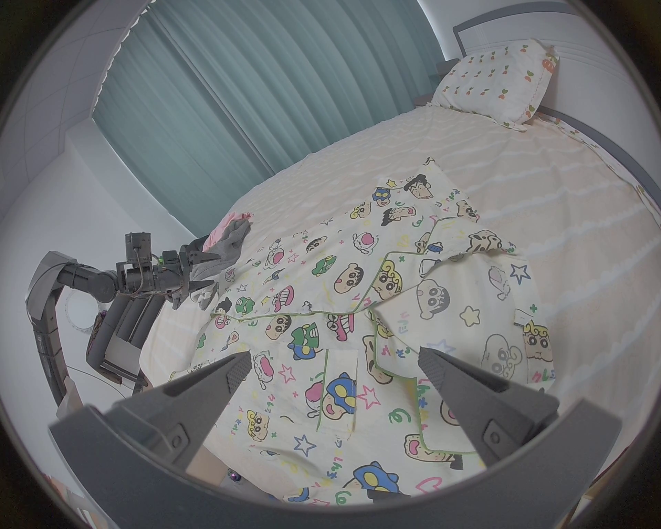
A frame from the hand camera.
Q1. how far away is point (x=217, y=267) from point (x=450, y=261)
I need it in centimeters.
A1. around 56.8 cm

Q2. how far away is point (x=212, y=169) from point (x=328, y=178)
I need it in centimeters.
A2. around 162.9 cm

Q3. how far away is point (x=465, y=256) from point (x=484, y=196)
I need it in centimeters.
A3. around 14.5 cm

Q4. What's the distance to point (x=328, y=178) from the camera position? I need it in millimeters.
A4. around 591 mm

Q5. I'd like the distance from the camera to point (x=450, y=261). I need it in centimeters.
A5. around 18.5 cm

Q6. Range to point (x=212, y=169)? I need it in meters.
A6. around 1.476 m

